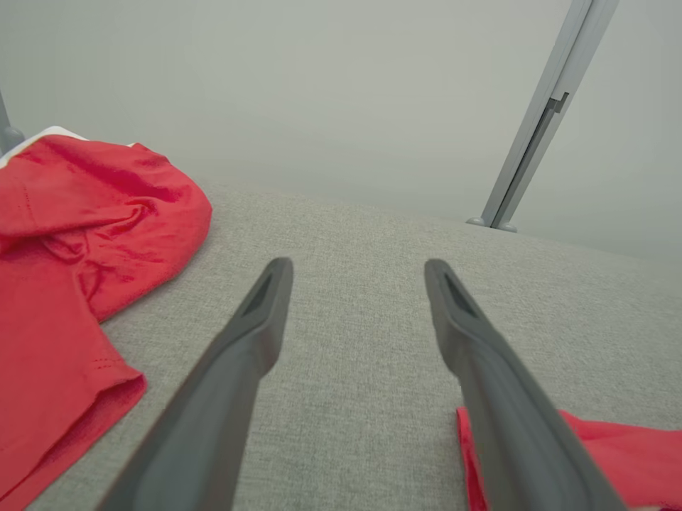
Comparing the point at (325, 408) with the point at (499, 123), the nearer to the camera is the point at (325, 408).
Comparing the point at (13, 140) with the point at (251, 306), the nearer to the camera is the point at (251, 306).
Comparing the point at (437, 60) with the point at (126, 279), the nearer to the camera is the point at (126, 279).
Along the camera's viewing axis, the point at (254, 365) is eight centimetres out.
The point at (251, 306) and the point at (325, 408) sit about twelve centimetres from each other.
